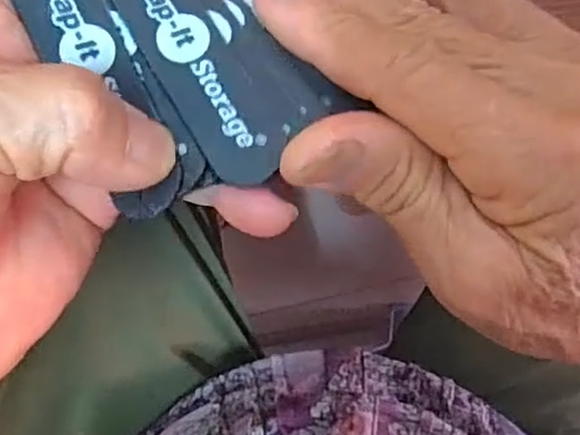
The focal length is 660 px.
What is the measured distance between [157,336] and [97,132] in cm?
25.8

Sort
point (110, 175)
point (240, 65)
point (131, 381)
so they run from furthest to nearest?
1. point (131, 381)
2. point (240, 65)
3. point (110, 175)

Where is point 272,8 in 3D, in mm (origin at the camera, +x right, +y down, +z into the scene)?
(-4, -53, 164)

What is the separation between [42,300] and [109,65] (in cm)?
5.9

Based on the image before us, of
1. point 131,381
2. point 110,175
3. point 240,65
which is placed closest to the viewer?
point 110,175

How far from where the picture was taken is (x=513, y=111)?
139 mm

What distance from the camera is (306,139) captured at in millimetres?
145

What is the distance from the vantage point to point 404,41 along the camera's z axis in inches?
5.94

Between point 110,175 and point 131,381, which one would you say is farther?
point 131,381

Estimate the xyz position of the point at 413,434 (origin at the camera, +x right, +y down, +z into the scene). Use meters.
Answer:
(0.060, 0.105, 0.320)

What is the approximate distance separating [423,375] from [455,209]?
22.8 cm

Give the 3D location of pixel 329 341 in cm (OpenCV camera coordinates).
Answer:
(3.5, 10.9, 58.1)

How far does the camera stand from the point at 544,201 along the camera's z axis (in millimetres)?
139

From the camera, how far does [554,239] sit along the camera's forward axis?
0.473 feet

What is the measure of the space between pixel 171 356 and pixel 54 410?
67mm

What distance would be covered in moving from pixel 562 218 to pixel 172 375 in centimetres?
28.7

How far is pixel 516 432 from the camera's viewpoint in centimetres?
36.2

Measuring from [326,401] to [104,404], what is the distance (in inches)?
4.92

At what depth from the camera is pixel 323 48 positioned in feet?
0.514

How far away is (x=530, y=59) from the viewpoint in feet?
0.503

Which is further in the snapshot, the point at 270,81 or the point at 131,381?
the point at 131,381

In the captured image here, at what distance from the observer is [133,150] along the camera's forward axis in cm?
14.6
